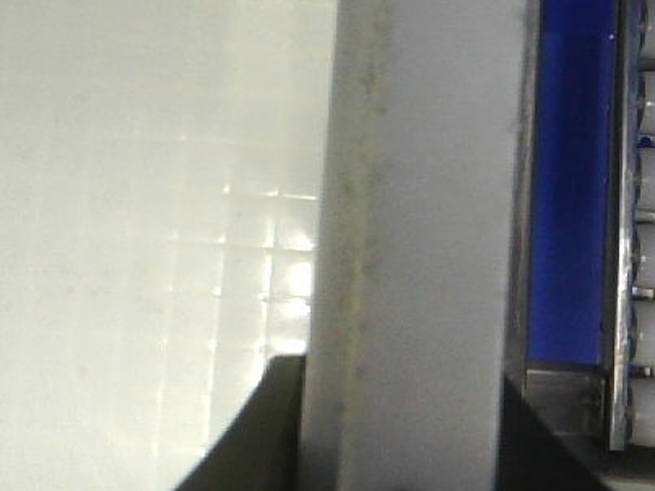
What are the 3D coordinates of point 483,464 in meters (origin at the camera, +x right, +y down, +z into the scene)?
(0.015, 0.020, 0.076)

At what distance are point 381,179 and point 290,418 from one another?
0.04 meters

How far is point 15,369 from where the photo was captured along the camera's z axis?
0.31 m

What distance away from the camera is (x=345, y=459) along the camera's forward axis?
0.242ft

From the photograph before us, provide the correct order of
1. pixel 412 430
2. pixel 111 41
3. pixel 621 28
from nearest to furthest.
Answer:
pixel 412 430, pixel 111 41, pixel 621 28

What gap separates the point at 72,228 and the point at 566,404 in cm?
24.6

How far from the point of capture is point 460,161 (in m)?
0.08

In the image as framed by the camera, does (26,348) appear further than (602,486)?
Yes

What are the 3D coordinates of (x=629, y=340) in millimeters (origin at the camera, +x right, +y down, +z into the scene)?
(139, 44, 368)

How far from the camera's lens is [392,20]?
0.253 ft

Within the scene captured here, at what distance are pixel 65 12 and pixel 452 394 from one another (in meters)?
0.27

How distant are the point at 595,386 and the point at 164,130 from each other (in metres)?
0.24

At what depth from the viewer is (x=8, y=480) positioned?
30.8 cm

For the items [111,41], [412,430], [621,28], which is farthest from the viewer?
[621,28]

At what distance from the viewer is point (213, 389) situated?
30.3 centimetres

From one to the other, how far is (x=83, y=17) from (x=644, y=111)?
24.5 centimetres

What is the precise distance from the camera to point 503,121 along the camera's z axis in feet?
0.25

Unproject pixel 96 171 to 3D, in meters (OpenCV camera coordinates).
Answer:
(-0.084, -0.027, 0.301)

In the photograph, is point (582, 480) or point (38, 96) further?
point (38, 96)

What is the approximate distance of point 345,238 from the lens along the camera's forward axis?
7.9 centimetres

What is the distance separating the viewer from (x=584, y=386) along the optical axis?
1.305 feet

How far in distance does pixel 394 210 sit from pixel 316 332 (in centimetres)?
1.8
